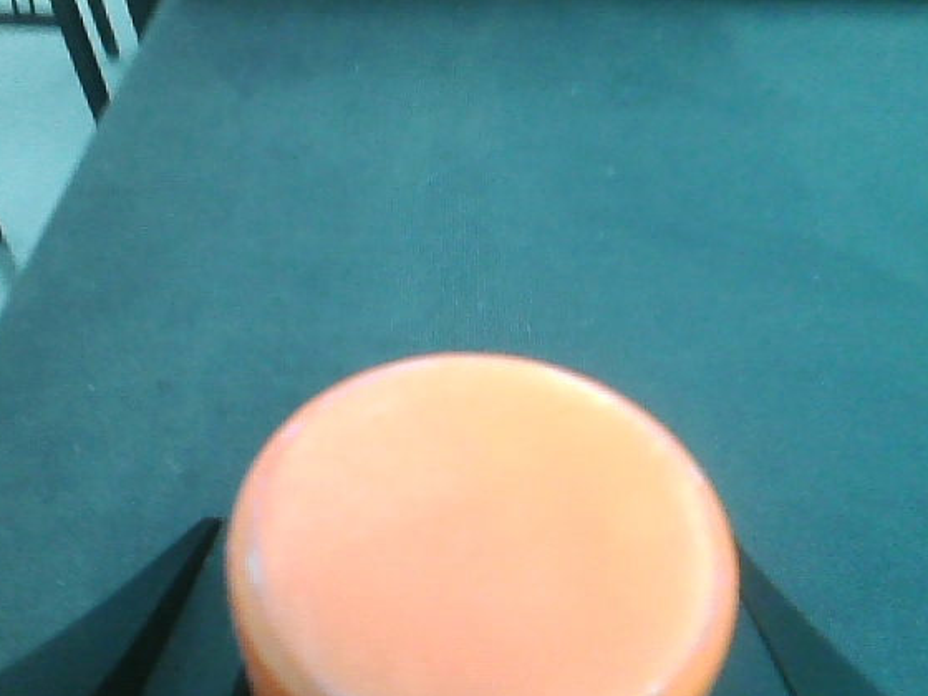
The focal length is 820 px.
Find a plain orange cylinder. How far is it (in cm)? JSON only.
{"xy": [481, 544], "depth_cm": 8.3}
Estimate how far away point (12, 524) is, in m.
0.44
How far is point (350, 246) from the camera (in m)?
0.59
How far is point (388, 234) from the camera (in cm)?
59.6
